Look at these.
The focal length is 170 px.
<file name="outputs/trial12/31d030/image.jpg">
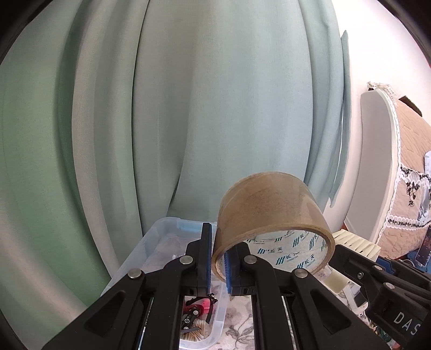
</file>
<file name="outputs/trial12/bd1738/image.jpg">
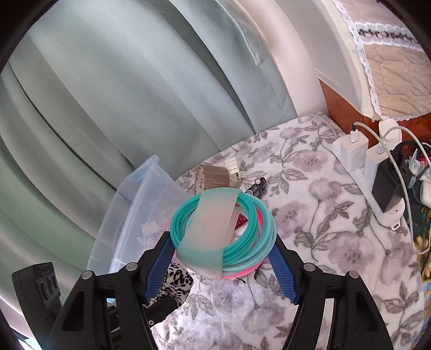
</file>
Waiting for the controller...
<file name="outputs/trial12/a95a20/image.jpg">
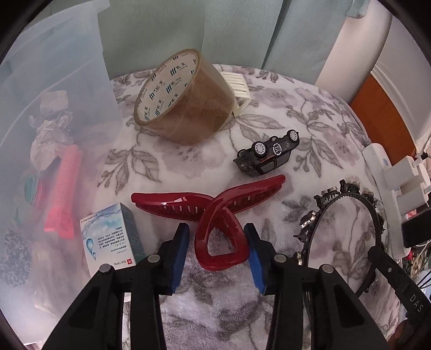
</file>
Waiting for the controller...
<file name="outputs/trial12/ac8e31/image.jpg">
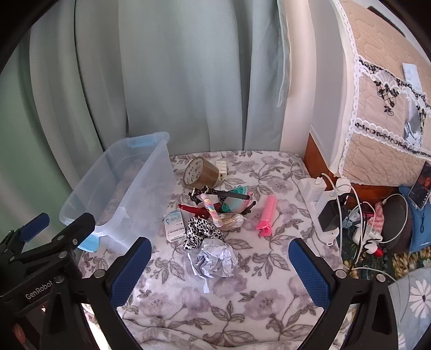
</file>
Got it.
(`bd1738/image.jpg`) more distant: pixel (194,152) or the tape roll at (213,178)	pixel (194,152)
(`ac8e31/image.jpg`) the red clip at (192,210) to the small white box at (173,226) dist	7.9 cm
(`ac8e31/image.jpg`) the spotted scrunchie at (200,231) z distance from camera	30.6 cm
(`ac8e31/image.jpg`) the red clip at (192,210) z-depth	31.5 cm
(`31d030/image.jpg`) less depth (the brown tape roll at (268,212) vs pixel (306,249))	the brown tape roll at (268,212)
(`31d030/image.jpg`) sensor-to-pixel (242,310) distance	31.8 cm
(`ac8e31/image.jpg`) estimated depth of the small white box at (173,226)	35.8 cm
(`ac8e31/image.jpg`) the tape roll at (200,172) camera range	43.8 cm
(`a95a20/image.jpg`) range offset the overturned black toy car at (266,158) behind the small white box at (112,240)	3.4 cm
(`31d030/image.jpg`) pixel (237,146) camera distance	39.1 cm
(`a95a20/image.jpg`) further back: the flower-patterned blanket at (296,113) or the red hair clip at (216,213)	the flower-patterned blanket
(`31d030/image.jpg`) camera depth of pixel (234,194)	10.8 cm
